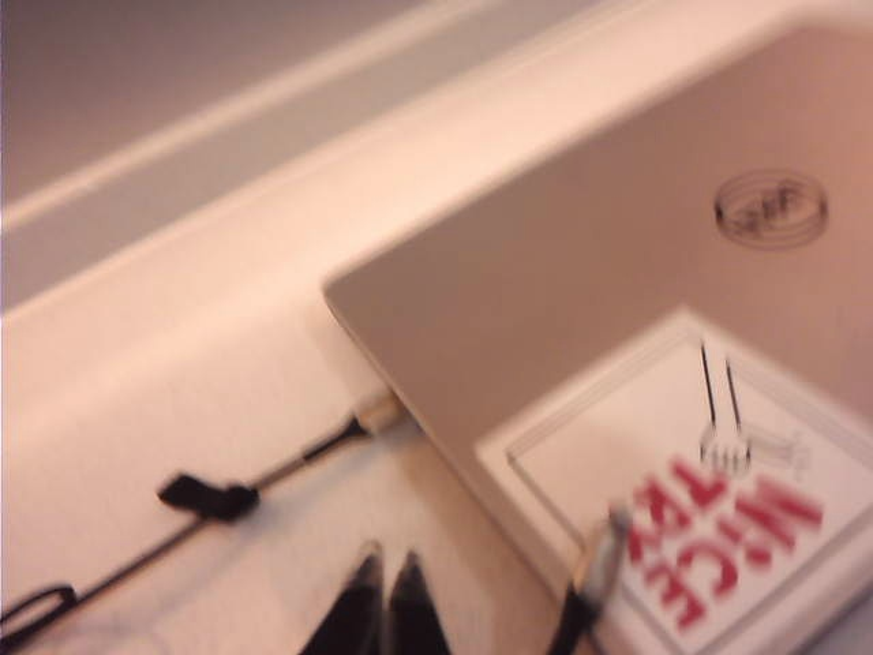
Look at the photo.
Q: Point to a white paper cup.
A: Can't see any white paper cup.
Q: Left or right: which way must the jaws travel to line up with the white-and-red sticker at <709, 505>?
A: right
